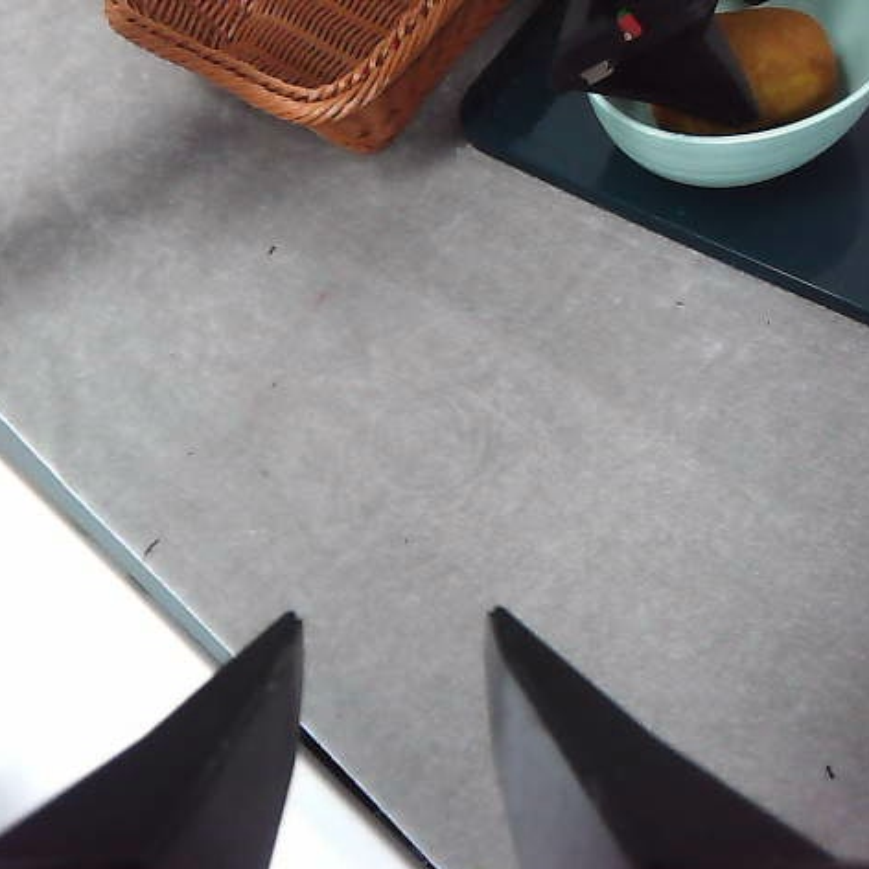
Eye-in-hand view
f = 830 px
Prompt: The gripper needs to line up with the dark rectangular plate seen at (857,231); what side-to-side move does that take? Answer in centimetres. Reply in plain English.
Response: Lining my fingers up with the dark rectangular plate seen at (857,231) takes a sideways move of 18.2 cm right.

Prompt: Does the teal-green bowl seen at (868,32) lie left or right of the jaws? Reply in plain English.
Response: To bring the tool in line with the teal-green bowl seen at (868,32), nudge it right.

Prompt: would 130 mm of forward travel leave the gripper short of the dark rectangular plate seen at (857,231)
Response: yep

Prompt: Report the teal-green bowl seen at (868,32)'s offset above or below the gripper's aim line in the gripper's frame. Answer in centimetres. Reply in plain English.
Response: The up/down offset of the teal-green bowl seen at (868,32) from the tool axis, in gripper coordinates, is 10.2 cm up.

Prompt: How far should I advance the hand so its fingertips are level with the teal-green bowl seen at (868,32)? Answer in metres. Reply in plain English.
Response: Along the tool axis, the teal-green bowl seen at (868,32) sits beyond the tool tip by 0.245 m.

